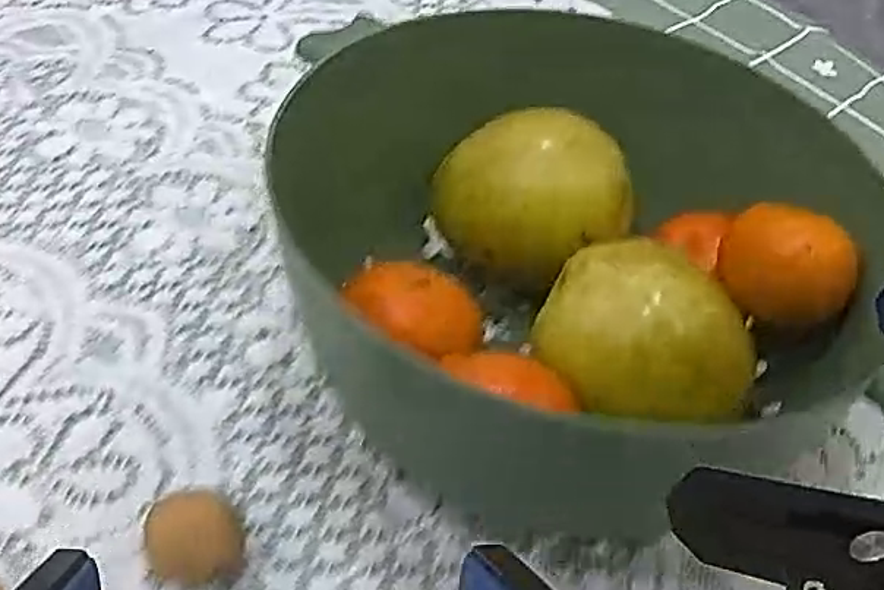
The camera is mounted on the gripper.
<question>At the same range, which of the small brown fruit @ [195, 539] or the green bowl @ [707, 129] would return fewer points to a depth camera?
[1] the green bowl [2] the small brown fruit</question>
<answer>[2] the small brown fruit</answer>
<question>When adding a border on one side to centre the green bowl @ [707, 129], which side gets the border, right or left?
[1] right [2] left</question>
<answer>[1] right</answer>
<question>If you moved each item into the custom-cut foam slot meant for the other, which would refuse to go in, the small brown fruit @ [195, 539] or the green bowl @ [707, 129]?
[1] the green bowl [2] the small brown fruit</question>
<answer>[1] the green bowl</answer>
